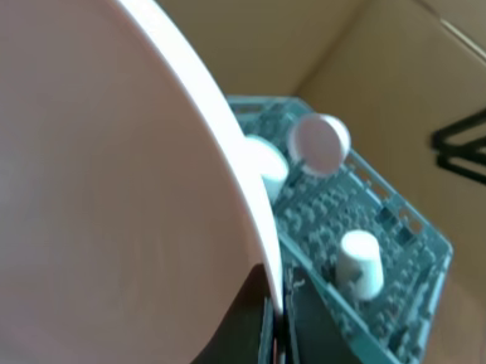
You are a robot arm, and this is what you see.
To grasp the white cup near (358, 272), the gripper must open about 6.7cm.
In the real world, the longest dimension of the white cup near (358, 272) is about 10.5cm.
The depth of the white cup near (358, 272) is 60.2cm.
